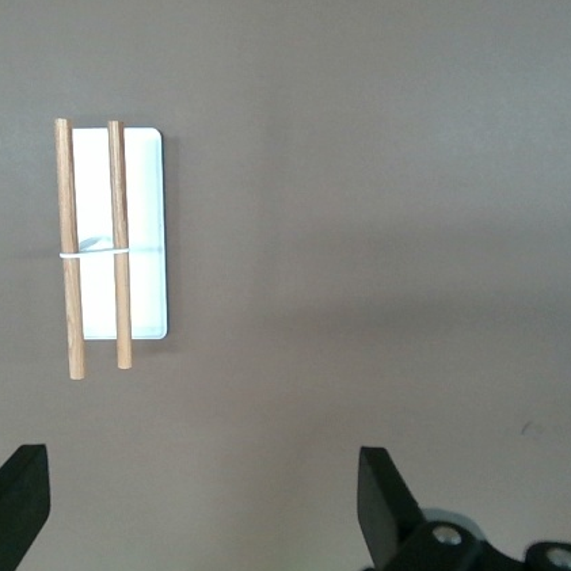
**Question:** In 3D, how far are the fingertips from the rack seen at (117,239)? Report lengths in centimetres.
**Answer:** 37.9 centimetres.

